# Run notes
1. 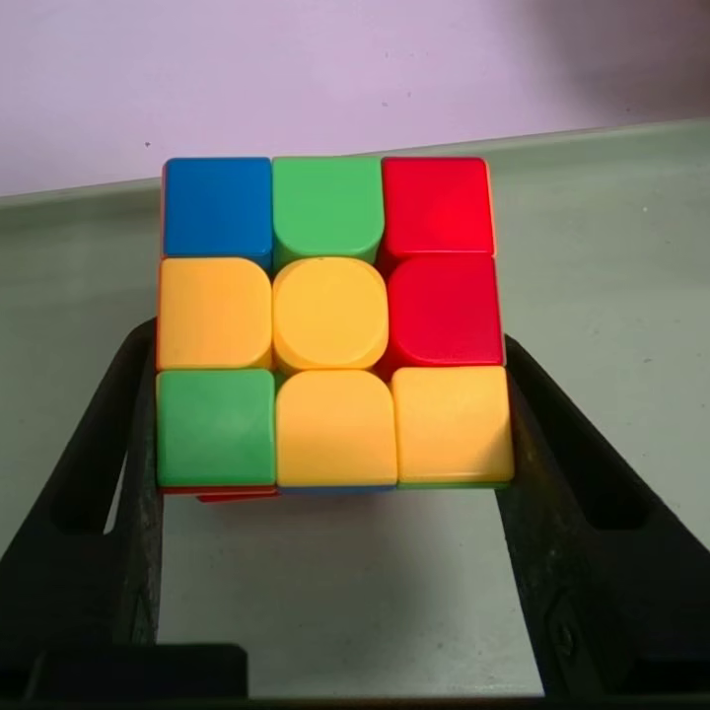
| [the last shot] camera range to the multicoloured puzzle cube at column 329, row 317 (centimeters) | 10.4 |
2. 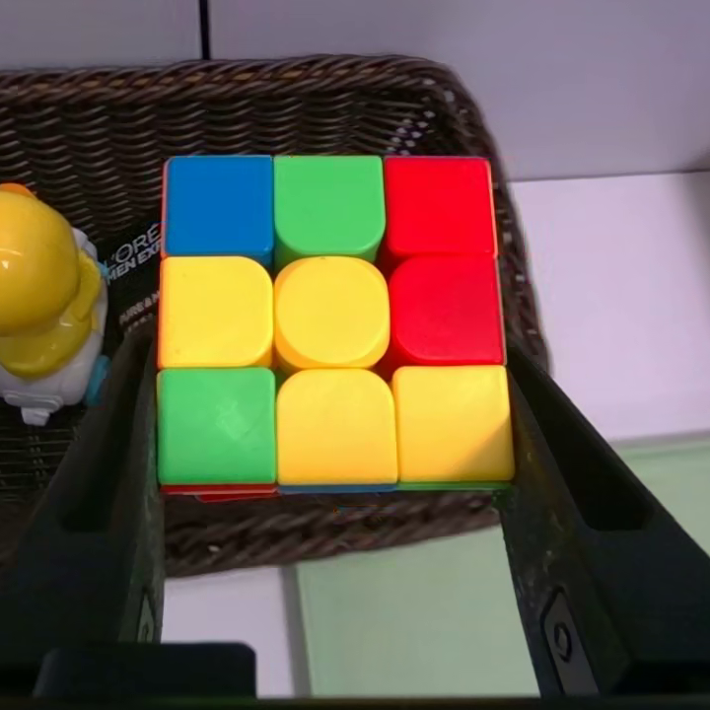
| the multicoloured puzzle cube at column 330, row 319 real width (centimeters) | 5.9 |
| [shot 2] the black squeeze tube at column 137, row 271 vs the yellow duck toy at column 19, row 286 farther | black squeeze tube |
